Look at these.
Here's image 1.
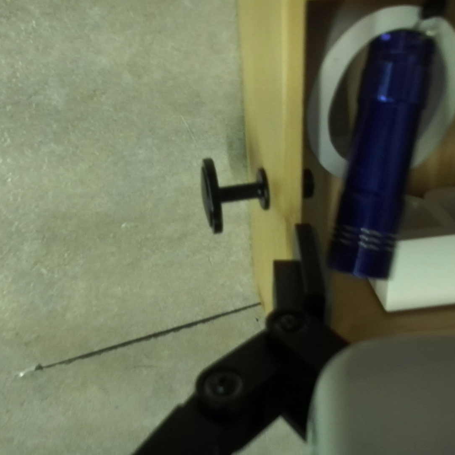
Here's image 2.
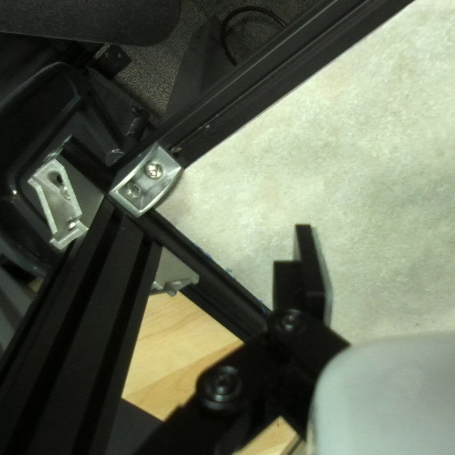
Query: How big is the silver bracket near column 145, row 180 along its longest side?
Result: 0.034 metres
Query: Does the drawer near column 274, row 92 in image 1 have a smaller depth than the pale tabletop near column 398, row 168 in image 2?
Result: yes
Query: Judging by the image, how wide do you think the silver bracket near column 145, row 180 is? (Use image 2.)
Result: 0.020 metres
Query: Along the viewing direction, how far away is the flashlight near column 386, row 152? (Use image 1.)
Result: 0.156 metres
